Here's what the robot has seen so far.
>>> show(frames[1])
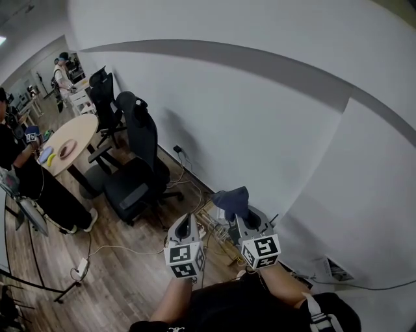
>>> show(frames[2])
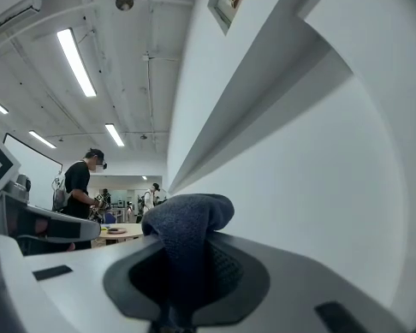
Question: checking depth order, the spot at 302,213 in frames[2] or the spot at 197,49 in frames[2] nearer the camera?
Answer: the spot at 302,213 in frames[2]

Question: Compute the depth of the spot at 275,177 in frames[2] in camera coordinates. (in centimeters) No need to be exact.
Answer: around 45 centimeters

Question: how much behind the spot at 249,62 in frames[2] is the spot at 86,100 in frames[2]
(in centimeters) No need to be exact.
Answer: around 188 centimeters

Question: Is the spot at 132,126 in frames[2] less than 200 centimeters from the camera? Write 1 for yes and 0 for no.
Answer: 0

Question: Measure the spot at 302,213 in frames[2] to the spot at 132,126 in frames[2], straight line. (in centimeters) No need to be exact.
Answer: around 435 centimeters

